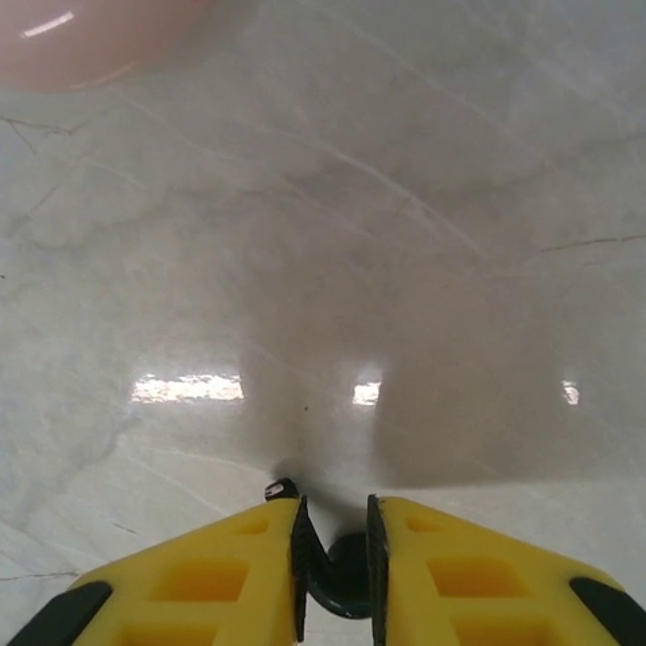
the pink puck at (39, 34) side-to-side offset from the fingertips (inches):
left: 1.6
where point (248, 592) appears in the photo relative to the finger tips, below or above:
below
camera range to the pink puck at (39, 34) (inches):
2.7
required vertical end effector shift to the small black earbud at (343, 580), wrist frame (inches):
down: 0.6
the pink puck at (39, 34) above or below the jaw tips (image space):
above
